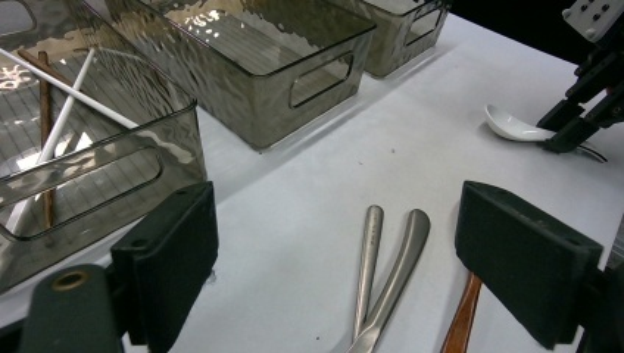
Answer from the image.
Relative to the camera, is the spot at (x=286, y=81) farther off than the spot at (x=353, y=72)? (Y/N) N
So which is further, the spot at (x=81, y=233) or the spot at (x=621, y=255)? spot at (x=621, y=255)
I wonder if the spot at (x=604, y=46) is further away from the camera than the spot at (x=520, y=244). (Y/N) Y
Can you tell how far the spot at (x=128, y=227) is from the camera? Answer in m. 0.223
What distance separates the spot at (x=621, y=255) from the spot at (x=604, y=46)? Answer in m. 0.180
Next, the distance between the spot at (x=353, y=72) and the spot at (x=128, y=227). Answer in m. 0.242
